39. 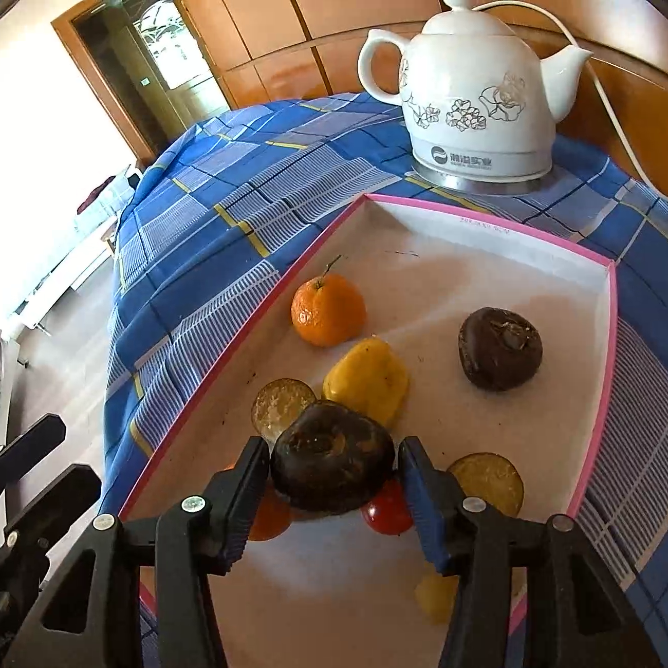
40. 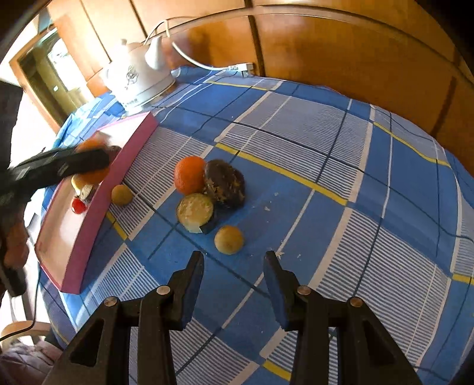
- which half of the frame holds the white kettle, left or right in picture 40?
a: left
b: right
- a
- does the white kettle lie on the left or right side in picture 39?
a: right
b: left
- a
